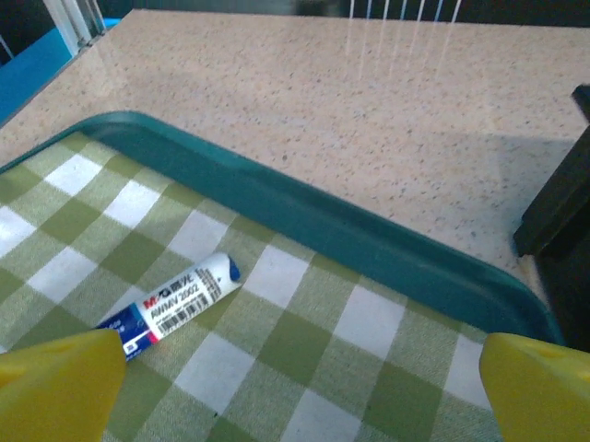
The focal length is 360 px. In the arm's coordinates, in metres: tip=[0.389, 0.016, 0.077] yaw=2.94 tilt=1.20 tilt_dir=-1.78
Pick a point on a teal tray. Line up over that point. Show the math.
Teal tray: pixel (305, 216)
Spot straight below the gripper: (298, 411)
Offset right in the image ~ 0.004 m
Offset up in the image ~ 0.101 m
Image right, in the arm's axes = (cos(yaw), sin(yaw)) = (cos(2.94), sin(2.94)) = (-0.980, 0.200)
Image up, in the arm's axes = (-sin(yaw), cos(yaw)) = (-0.200, -0.980)
Move = offset right * image right + offset up * image up = 0.004 * (-0.980, 0.200) + 0.101 * (-0.200, -0.980) = (-0.024, -0.098) m
Goal = tip + move = (0.389, 0.016) + (-0.024, -0.098) = (0.365, -0.082) m
Distance to move = sqrt((-0.024)**2 + (-0.098)**2) = 0.101 m
Lined up before the move (within 0.02 m)? 0.101 >= 0.02, so no
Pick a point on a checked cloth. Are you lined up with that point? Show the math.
Checked cloth: pixel (305, 368)
Spot straight below the gripper: (298, 411)
Offset right in the image ~ 0.003 m
Offset up in the image ~ 0.016 m
Image right, in the arm's axes = (cos(yaw), sin(yaw)) = (cos(2.94), sin(2.94)) = (-0.980, 0.200)
Image up, in the arm's axes = (-sin(yaw), cos(yaw)) = (-0.200, -0.980)
Move = offset right * image right + offset up * image up = 0.003 * (-0.980, 0.200) + 0.016 * (-0.200, -0.980) = (-0.006, -0.015) m
Goal = tip + move = (0.389, 0.016) + (-0.006, -0.015) = (0.383, 0.001) m
Distance to move = sqrt((-0.006)**2 + (-0.015)**2) = 0.016 m
Lined up (within 0.02 m)? 0.016 < 0.02, so yes
